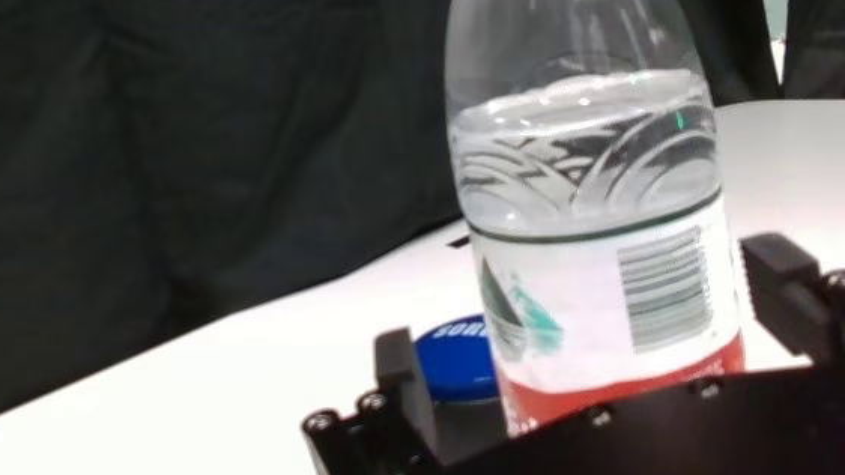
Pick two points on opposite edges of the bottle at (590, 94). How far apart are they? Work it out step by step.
Physical span: about 6.1 cm
Endpoints: (446, 125), (702, 70)
Span in pixels = sqrt((702 - 446)^2 + (125 - 70)^2) = 262 px
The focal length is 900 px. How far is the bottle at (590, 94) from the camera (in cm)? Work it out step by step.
Distance from the camera = focal length * physical span / span in pixels = 900 * 6.1 / 262 = 21.0 cm
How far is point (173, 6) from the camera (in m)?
0.54
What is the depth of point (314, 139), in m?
0.59
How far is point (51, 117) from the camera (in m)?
0.51
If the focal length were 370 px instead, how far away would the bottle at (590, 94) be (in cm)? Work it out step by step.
Distance from the camera = focal length * physical span / span in pixels = 370 * 6.1 / 262 = 8.6 cm
